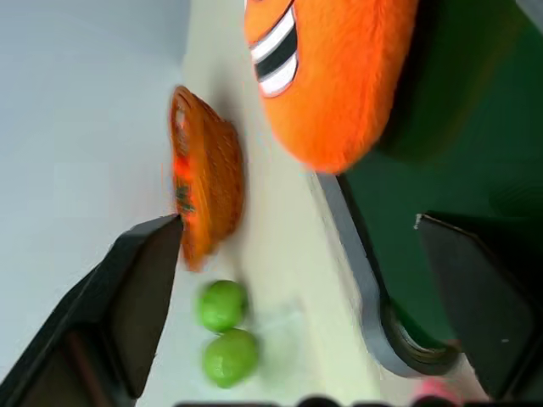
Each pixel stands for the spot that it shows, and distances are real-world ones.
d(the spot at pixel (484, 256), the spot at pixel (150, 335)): 7.5 cm.
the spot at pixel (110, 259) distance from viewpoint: 7.0 cm.
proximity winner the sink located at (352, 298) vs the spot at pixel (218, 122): Not found.
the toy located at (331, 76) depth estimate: 10.6 cm.
